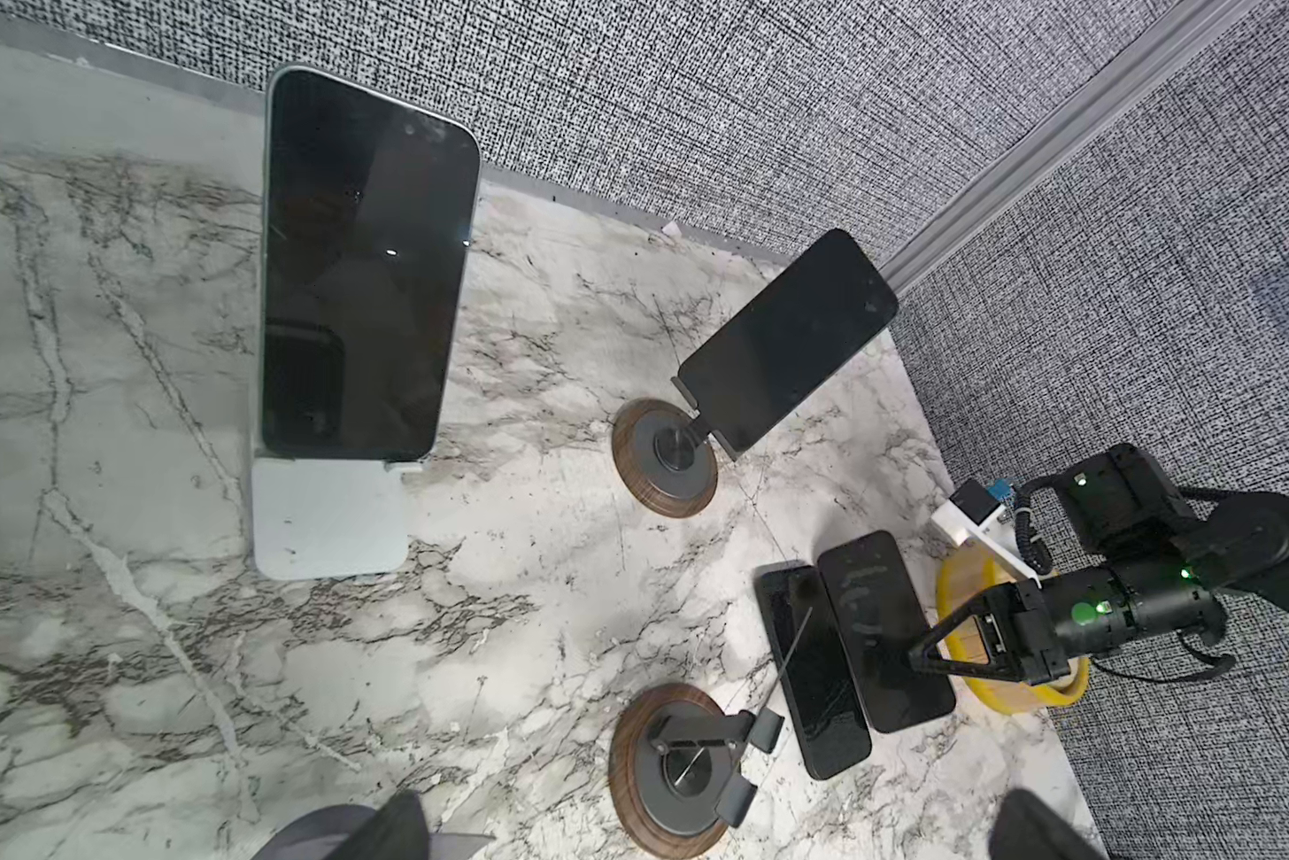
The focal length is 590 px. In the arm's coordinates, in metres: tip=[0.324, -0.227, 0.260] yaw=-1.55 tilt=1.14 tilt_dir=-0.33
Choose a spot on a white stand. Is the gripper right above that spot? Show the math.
White stand: at (326, 504)
Going straight down, the gripper lands at: (373, 854)
Offset right in the picture ≈ -0.061 m
Offset up in the picture ≈ 0.141 m
Picture right, in the arm's axes = (cos(yaw), sin(yaw)) = (cos(-1.55), sin(-1.55)) = (0.021, -1.000)
Picture up, in the arm's axes = (-sin(yaw), cos(yaw)) = (1.000, 0.021)
Move = offset right × picture right + offset up × picture up = -0.061 × (0.021, -1.000) + 0.141 × (1.000, 0.021) = (0.140, 0.064) m
New position = tip + move = (0.324, -0.227) + (0.140, 0.064) = (0.464, -0.163) m
Length of the move = √(0.140² + 0.064²) = 0.154 m
Lined up (within 0.02 m)? 0.154 ≥ 0.02, so no
